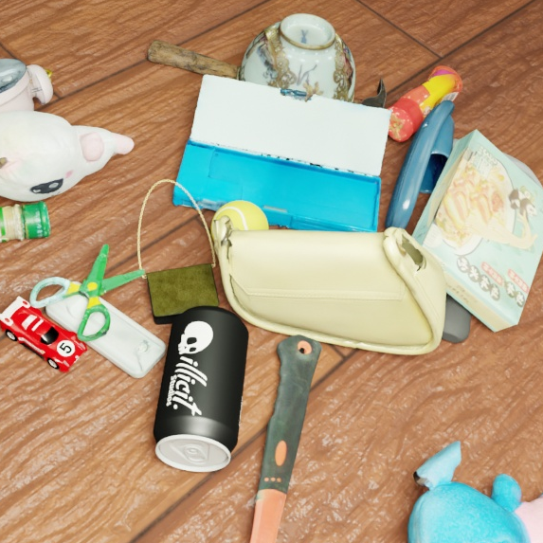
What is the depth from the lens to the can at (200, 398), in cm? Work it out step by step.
Edge pixels: (217, 307), (190, 471)
Real span parallel to the image plane ~ 16.3 cm
Span in the image = sqrt((217 - 190)**2 + (471 - 307)**2) = 166 px
Focal length ~ 870 px
Depth = focal length * real span / span in the image = 870 * 16.3 / 166 = 85.4 cm
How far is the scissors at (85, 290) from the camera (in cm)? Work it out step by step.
Edge pixels: (140, 269), (91, 341)
Real span parallel to the image plane ~ 9.2 cm
Span in the image = sqrt((140 - 91)**2 + (341 - 269)**2) = 87 px
Depth = focal length * real span / span in the image = 870 * 9.2 / 87 = 92.0 cm
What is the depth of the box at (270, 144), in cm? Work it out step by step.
Edge pixels: (185, 144), (381, 182)
Real span parallel to the image plane ~ 24.4 cm
Span in the image = sqrt((381 - 185)**2 + (182 - 144)**2) = 200 px
Depth = focal length * real span / span in the image = 870 * 24.4 / 200 = 106.1 cm
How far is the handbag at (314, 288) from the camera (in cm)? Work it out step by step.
Edge pixels: (221, 285), (446, 292)
Real span parallel to the image plane ~ 23.3 cm
Span in the image = sqrt((446 - 221)**2 + (292 - 285)**2) = 225 px
Depth = focal length * real span / span in the image = 870 * 23.3 / 225 = 90.1 cm
